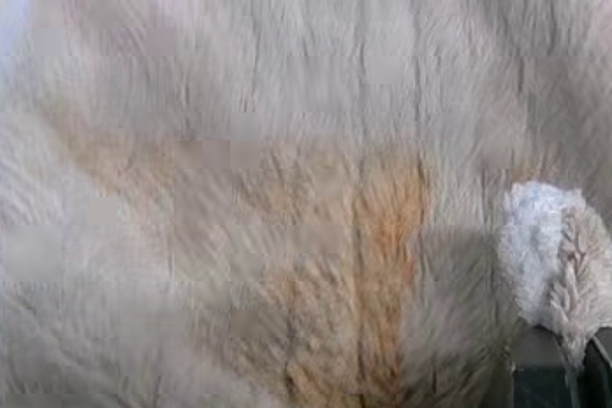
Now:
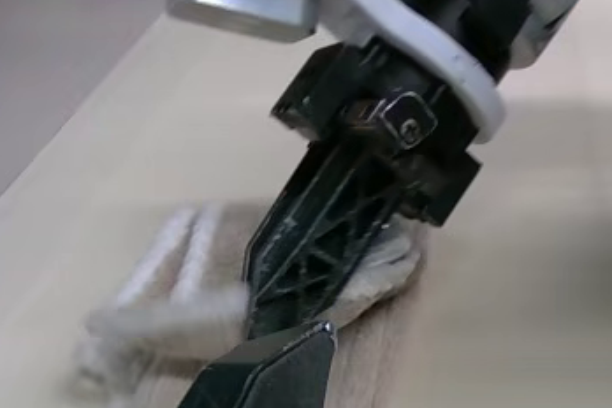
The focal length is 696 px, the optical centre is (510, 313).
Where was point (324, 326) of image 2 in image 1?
on the gripper
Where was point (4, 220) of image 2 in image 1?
out of view
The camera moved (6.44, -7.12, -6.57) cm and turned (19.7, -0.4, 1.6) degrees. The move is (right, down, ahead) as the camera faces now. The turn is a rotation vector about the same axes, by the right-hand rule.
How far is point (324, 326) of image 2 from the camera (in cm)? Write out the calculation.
In image 1: it moves with the camera, so can't triangulate
Depth by eye ≈ 9.9 cm
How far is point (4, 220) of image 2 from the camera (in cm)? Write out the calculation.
In image 1: out of view, so can't triangulate
Depth by eye ≈ 35.1 cm
